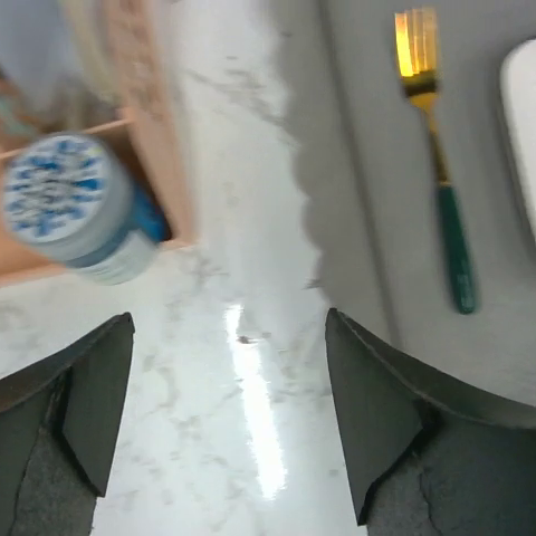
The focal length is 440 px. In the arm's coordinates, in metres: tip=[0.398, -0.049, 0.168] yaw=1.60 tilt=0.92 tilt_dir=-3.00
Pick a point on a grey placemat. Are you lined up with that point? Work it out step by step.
Grey placemat: pixel (518, 348)
Going straight down, the gripper lands at: (266, 303)
Gap right in the image ≈ 0.160 m
Gap up in the image ≈ -0.029 m
Image right, in the arm's axes = (cos(yaw), sin(yaw)) = (cos(1.60), sin(1.60)) = (-0.029, 1.000)
Image up, in the arm's axes = (-sin(yaw), cos(yaw)) = (-1.000, -0.029)
Move = gap right × image right + gap up × image up = 0.160 × (-0.029, 1.000) + (-0.029) × (-1.000, -0.029) = (0.024, 0.161) m
New position = tip + move = (0.398, -0.049) + (0.024, 0.161) = (0.422, 0.112) m
Length of the move = √(0.024² + 0.161²) = 0.163 m
Lined up (within 0.02 m)? 0.163 ≥ 0.02, so no
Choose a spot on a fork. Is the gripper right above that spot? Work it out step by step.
Fork: pixel (417, 25)
Going straight down, the gripper lands at: (266, 303)
Gap right in the image ≈ 0.100 m
Gap up in the image ≈ 0.180 m
Image right, in the arm's axes = (cos(yaw), sin(yaw)) = (cos(1.60), sin(1.60)) = (-0.029, 1.000)
Image up, in the arm's axes = (-sin(yaw), cos(yaw)) = (-1.000, -0.029)
Move = gap right × image right + gap up × image up = 0.100 × (-0.029, 1.000) + 0.180 × (-1.000, -0.029) = (-0.183, 0.095) m
New position = tip + move = (0.398, -0.049) + (-0.183, 0.095) = (0.215, 0.046) m
Length of the move = √((-0.183)² + 0.095²) = 0.206 m
Lined up (within 0.02 m)? 0.206 ≥ 0.02, so no
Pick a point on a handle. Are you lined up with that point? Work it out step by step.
Handle: pixel (458, 265)
Going straight down, the gripper lands at: (266, 303)
Gap right in the image ≈ 0.123 m
Gap up in the image ≈ 0.024 m
Image right, in the arm's axes = (cos(yaw), sin(yaw)) = (cos(1.60), sin(1.60)) = (-0.029, 1.000)
Image up, in the arm's axes = (-sin(yaw), cos(yaw)) = (-1.000, -0.029)
Move = gap right × image right + gap up × image up = 0.123 × (-0.029, 1.000) + 0.024 × (-1.000, -0.029) = (-0.028, 0.122) m
New position = tip + move = (0.398, -0.049) + (-0.028, 0.122) = (0.370, 0.073) m
Length of the move = √((-0.028)² + 0.122²) = 0.125 m
Lined up (within 0.02 m)? 0.125 ≥ 0.02, so no
